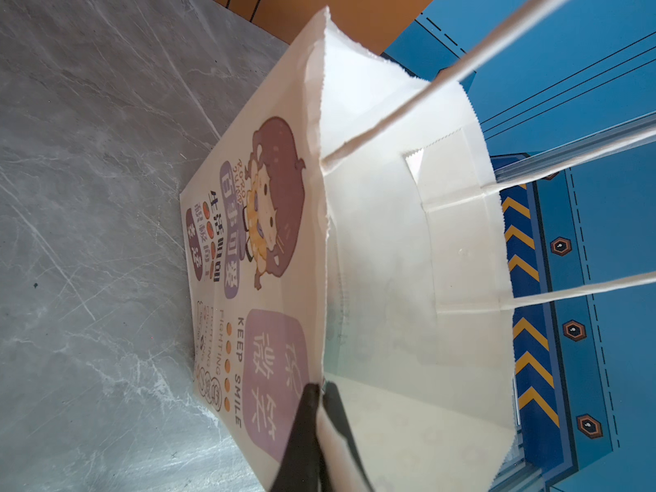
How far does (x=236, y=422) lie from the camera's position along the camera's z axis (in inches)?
6.26

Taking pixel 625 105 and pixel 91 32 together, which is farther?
pixel 625 105

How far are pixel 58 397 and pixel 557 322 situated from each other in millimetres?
975

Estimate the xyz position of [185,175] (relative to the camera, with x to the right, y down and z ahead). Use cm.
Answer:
(-17.3, -8.0, 33.0)

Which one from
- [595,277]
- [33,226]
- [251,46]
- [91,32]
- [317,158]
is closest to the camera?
[317,158]

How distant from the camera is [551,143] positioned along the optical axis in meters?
0.727

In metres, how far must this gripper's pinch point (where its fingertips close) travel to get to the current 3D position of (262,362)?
0.047

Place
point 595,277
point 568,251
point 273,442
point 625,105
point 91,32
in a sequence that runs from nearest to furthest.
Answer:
point 273,442
point 91,32
point 625,105
point 595,277
point 568,251

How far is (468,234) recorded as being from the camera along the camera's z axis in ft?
0.765

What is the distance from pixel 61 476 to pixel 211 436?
4.85 inches

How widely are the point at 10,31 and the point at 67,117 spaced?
0.278ft

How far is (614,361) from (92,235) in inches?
39.51

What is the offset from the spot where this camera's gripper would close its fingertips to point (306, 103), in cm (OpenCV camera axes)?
(-0.5, -9.8, 0.5)

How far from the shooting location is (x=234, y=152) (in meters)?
0.163

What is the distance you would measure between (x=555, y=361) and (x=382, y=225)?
0.786 meters

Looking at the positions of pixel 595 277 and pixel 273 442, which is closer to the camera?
pixel 273 442

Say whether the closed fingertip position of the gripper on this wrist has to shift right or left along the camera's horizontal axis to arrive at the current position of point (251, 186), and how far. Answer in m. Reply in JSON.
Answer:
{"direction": "left", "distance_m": 0.037}

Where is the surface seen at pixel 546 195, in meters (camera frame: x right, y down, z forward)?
(0.625, -0.136, 0.799)

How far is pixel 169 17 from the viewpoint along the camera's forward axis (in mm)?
344

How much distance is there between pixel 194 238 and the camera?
0.877ft

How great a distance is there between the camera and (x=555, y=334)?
0.733 metres

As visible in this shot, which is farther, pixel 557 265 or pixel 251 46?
pixel 557 265

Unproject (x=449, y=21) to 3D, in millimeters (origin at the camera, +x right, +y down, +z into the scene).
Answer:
(183, -317, 413)

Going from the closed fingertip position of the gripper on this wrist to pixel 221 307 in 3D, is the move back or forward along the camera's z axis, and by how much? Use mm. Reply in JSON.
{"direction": "forward", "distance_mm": 100}

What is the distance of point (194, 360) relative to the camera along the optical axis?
0.304m

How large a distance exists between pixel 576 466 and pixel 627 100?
2.541 feet

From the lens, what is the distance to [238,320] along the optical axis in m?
0.163
